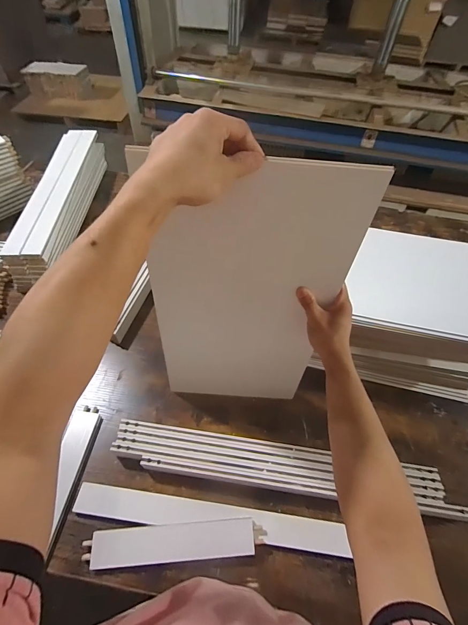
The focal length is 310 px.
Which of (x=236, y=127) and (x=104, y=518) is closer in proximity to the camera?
(x=236, y=127)

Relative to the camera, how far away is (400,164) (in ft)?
7.177

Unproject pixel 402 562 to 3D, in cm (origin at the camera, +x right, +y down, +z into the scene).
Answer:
(16.8, 24.9, 31.3)

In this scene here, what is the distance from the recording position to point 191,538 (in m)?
0.578

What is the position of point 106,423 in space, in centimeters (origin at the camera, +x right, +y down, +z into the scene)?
(-28.4, 24.7, 70.2)

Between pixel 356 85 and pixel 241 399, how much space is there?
2377 mm

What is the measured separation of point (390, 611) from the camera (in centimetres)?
27.4

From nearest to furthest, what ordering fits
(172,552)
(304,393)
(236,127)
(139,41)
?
(236,127)
(172,552)
(304,393)
(139,41)

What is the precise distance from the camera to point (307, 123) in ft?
7.079

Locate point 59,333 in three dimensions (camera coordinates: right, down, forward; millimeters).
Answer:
(-134, 16, 241)

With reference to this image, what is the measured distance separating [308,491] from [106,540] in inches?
14.67

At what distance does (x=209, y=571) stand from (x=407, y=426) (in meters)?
0.525

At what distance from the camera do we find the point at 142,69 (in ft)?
6.715

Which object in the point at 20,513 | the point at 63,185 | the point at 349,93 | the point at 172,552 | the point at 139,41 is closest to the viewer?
the point at 20,513

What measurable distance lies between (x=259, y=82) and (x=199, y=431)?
7.933 ft

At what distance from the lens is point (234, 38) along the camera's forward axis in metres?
2.129

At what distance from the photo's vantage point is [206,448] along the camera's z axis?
0.658 m

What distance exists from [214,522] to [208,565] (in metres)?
0.067

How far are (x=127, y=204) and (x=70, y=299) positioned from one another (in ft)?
0.291

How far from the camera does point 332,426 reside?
0.451 metres

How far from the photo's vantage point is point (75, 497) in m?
0.607

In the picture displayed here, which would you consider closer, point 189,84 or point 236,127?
point 236,127

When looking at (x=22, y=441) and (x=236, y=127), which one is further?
(x=236, y=127)
